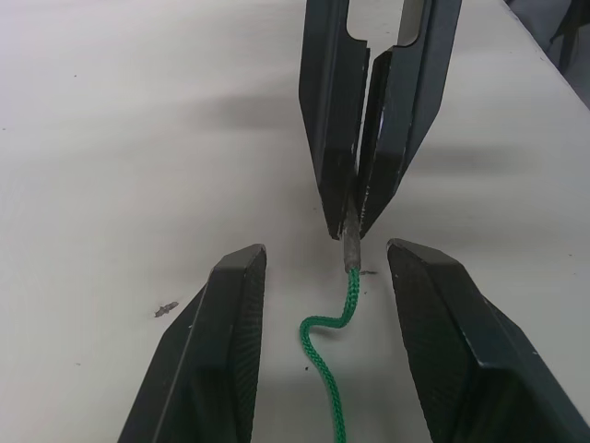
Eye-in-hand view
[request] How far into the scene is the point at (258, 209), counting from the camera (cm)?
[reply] 11.4 cm.
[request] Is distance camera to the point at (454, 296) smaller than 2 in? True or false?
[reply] False.
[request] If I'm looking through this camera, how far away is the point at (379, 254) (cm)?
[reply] 10.5 cm.
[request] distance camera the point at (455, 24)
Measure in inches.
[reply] 3.1 in.
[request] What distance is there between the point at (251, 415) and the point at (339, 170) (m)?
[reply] 0.056 m.
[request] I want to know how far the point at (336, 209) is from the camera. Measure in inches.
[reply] 3.7 in.
